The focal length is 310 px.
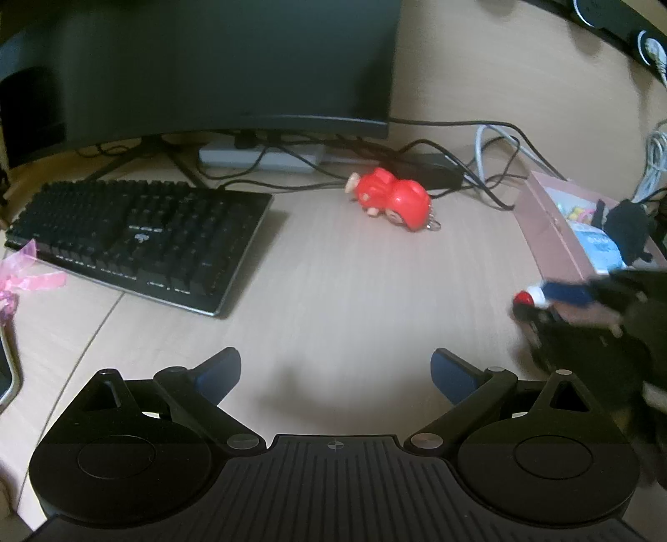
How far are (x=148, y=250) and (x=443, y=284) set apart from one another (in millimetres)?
255

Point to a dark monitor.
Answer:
[209, 63]

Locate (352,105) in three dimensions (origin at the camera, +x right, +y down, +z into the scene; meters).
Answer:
(0.014, -0.157, 0.264)

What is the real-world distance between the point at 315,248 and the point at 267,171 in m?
0.17

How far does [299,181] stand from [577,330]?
0.33 metres

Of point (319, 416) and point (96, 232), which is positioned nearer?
point (319, 416)

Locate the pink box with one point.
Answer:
(555, 225)

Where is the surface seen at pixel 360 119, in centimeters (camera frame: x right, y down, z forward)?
(2.2, -14.6, 27.1)

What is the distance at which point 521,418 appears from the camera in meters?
0.06

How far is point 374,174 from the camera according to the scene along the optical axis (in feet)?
1.02

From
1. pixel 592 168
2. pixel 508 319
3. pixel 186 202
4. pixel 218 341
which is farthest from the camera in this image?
pixel 592 168

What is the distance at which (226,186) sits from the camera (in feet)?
1.20

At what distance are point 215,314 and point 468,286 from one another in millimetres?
210

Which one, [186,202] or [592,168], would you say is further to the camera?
[592,168]

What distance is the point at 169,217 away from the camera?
0.829 ft

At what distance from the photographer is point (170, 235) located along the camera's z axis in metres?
0.24

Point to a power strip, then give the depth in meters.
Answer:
(283,161), 0.384 meters

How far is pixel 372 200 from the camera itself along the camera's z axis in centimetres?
30.7

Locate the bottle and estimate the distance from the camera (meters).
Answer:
(526, 297), 0.221 meters

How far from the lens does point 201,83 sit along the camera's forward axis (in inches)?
10.24

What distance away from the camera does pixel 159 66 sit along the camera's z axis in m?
0.24

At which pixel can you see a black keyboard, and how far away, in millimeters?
(138, 234), 243 millimeters
